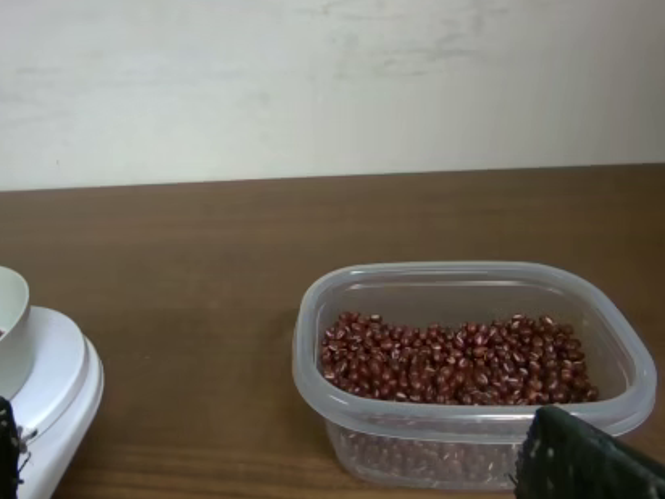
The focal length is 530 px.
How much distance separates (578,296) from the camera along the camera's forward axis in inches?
11.53

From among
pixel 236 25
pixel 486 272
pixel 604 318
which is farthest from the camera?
pixel 236 25

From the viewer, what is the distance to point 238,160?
61.4 centimetres

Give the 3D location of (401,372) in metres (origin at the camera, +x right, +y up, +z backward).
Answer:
(0.035, -0.064, -0.283)

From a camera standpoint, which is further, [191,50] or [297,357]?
[191,50]

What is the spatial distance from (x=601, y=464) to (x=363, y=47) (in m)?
0.531

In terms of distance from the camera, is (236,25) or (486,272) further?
(236,25)

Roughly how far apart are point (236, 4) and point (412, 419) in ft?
1.519

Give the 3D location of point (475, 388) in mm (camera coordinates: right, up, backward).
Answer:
(73, -72, -281)

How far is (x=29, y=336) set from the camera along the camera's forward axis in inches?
11.33

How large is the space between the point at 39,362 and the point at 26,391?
23 millimetres

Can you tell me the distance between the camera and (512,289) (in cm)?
31.3

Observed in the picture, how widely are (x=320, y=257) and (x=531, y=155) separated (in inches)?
11.80

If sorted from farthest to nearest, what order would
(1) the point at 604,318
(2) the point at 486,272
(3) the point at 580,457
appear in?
(2) the point at 486,272 → (1) the point at 604,318 → (3) the point at 580,457

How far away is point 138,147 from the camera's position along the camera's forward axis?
604mm

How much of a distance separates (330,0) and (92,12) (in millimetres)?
252

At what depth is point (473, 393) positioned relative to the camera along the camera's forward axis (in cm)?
27.9

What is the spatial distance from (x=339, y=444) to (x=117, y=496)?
12.3 cm

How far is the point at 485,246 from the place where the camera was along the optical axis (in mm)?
477

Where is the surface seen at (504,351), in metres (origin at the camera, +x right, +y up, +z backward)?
(0.093, -0.055, -0.299)

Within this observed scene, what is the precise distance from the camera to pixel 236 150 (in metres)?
0.608

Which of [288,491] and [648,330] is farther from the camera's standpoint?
[648,330]

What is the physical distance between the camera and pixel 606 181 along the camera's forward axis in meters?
0.584
